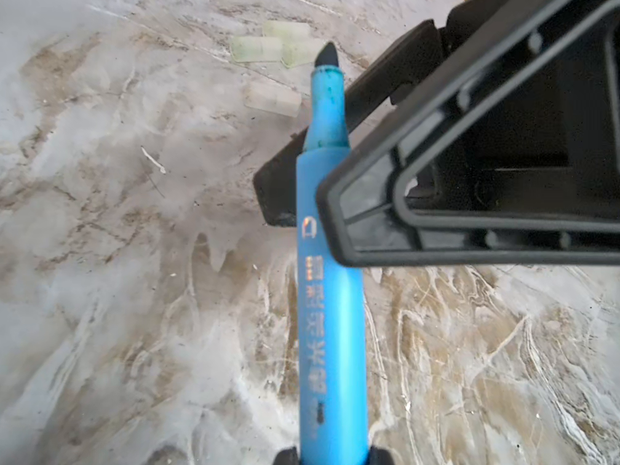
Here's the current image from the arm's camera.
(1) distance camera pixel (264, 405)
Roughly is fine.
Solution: about 18 cm
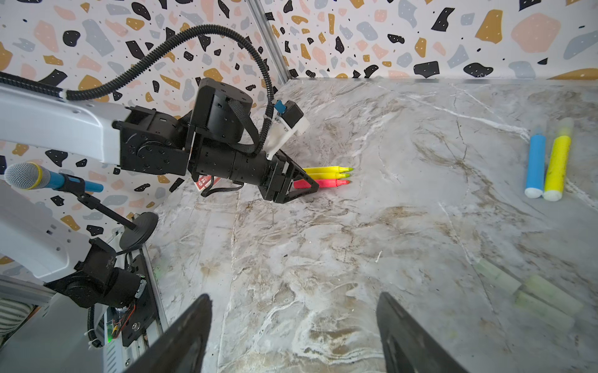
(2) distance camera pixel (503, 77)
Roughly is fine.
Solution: about 42 cm
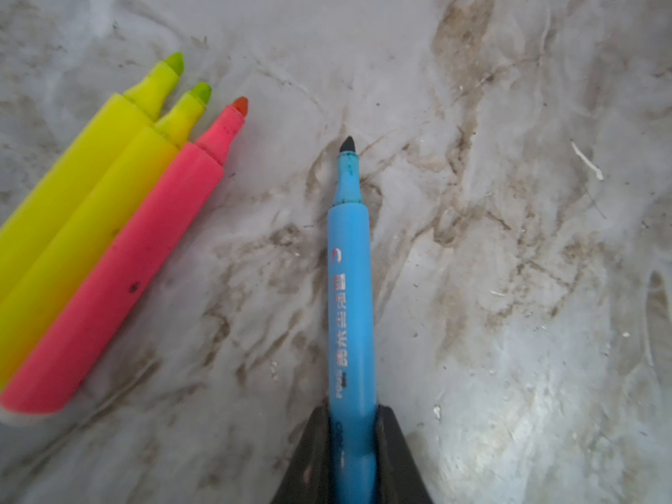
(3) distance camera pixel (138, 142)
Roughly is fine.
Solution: about 10 cm
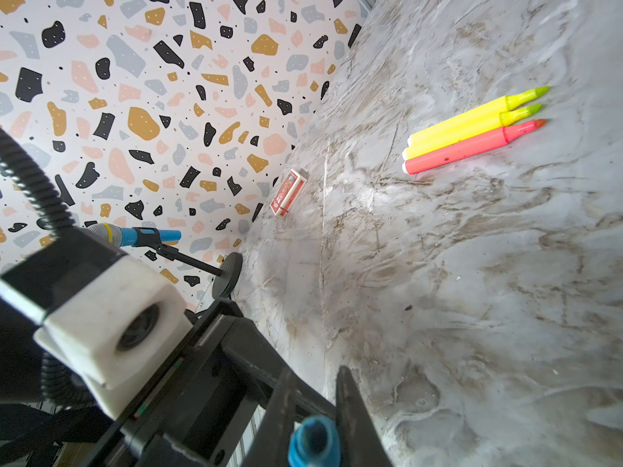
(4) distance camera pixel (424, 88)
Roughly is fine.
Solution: about 34 cm
